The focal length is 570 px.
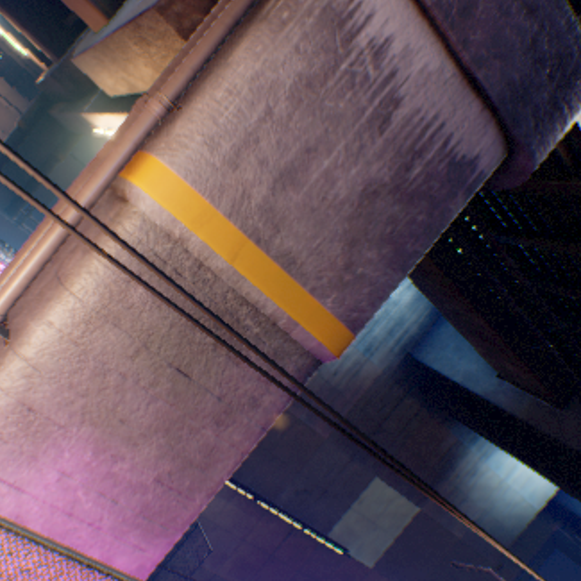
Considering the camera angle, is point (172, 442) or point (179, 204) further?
point (172, 442)

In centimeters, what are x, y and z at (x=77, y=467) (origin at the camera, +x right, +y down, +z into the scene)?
(-225, 186, 570)

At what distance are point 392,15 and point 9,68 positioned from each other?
139 feet

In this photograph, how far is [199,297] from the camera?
5822mm

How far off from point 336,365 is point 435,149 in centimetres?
1326

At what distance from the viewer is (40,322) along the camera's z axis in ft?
17.2

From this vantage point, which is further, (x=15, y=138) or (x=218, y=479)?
(x=15, y=138)

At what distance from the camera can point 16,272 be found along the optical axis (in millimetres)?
5304

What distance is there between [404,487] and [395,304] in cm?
754

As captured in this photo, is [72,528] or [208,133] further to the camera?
[72,528]

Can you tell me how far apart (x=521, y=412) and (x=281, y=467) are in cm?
755

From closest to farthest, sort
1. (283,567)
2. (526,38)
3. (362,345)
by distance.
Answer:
(526,38) < (362,345) < (283,567)

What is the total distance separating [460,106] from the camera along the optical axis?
21.6 feet

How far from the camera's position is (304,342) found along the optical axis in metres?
6.57

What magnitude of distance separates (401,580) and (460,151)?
71.7 ft

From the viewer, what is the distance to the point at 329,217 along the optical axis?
621 centimetres

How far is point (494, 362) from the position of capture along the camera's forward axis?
1676cm

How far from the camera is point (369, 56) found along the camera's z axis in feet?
19.4

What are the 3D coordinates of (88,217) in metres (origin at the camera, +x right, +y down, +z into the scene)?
(-1.04, -0.38, 2.82)

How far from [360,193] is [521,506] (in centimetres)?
2388

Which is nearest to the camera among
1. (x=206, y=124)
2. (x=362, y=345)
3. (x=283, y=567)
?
(x=206, y=124)

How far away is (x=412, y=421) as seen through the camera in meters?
21.5

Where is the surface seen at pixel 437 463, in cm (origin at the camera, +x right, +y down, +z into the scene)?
(540, 664, 2282)
